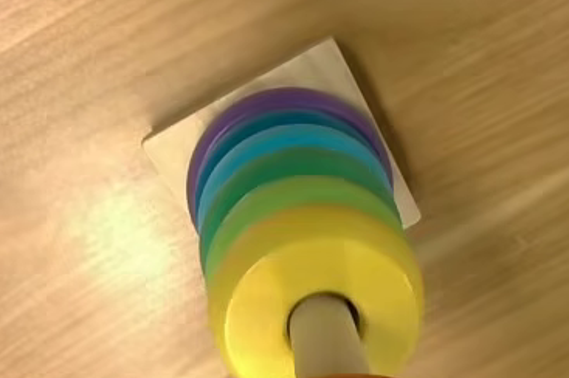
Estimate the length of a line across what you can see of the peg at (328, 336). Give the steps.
Real span ≈ 1.4 cm
Opposite edges: (290, 344), (359, 330)
Span in the image = √((359 - 290)² + (344 - 330)²) = 70 px
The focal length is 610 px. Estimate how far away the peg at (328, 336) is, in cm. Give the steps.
Distance from the camera = focal length · real span / span in the image = 610 · 1.4 / 70 = 12.2 cm
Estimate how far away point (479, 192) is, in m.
0.280
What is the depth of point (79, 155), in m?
0.245
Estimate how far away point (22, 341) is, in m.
0.270
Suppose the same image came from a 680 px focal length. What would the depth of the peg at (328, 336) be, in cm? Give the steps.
Distance from the camera = focal length · real span / span in the image = 680 · 1.4 / 70 = 13.6 cm
